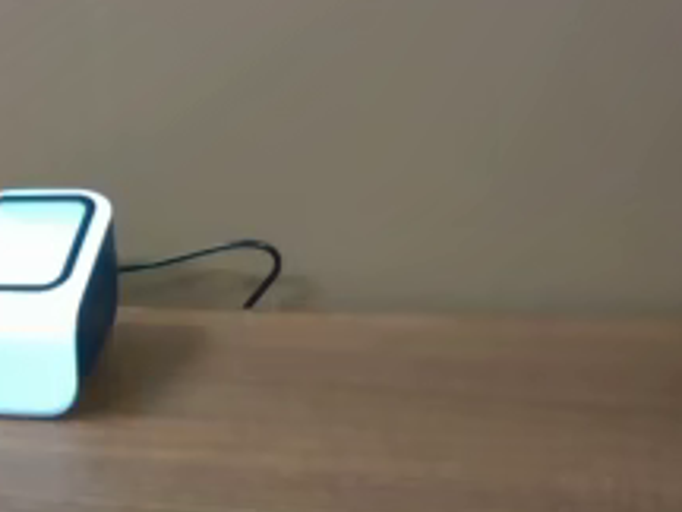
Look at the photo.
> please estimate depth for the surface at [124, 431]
The distance from the camera to the surface at [124, 431] comes out to 49.8 centimeters.
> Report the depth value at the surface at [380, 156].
From the look of it, the surface at [380, 156] is 61.0 centimeters from the camera.
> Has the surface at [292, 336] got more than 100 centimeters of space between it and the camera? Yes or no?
No
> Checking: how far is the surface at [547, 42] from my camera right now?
Measured from the camera, the surface at [547, 42] is 58.2 centimeters away.
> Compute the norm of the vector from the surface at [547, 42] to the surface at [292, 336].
The distance from the surface at [547, 42] to the surface at [292, 336] is 20.9 centimeters.
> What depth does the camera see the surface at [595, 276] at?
From the look of it, the surface at [595, 276] is 62.6 centimeters from the camera.
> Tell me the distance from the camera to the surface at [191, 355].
The distance from the camera to the surface at [191, 355] comes out to 57.9 centimeters.
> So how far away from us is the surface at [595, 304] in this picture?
The depth at the surface at [595, 304] is 63.2 centimeters.
